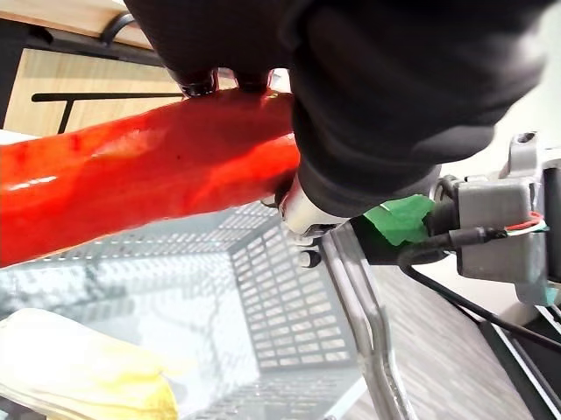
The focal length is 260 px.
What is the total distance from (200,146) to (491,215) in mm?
142

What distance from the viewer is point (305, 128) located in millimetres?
71

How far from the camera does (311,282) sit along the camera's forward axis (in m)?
0.356

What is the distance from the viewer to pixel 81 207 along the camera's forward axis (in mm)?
97

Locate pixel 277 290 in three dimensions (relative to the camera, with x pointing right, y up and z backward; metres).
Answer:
(-0.015, -0.106, -0.387)

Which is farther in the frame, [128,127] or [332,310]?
[332,310]

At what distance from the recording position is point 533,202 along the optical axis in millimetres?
131

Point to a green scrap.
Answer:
[399, 219]

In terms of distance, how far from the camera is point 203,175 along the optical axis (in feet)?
0.346

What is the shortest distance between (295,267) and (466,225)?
0.253 metres

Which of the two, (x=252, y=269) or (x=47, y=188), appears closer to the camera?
(x=47, y=188)

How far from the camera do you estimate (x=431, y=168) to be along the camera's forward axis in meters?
0.069

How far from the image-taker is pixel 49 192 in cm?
8.9

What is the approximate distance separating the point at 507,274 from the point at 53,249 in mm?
208

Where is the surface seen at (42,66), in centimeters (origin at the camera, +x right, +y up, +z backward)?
(-27.7, 17.1, -29.6)

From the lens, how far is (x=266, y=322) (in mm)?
397

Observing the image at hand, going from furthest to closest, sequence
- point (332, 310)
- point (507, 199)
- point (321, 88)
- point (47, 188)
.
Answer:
point (332, 310), point (507, 199), point (47, 188), point (321, 88)

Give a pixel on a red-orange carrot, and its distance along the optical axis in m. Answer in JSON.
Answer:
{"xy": [131, 174], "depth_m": 0.097}

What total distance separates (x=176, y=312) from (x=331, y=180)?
35.7 cm
